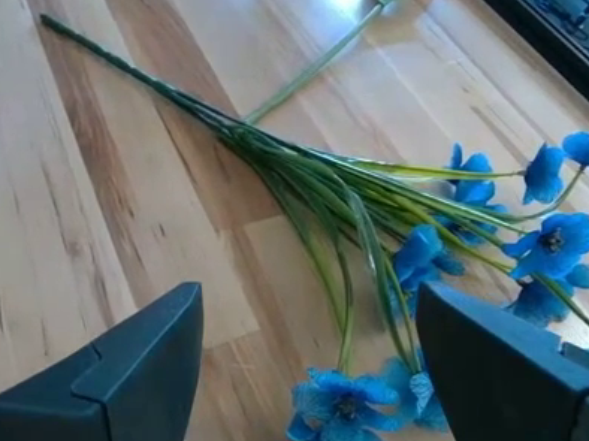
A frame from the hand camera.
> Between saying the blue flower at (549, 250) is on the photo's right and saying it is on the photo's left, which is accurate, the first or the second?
The first.
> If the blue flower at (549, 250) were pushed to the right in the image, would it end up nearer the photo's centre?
No.
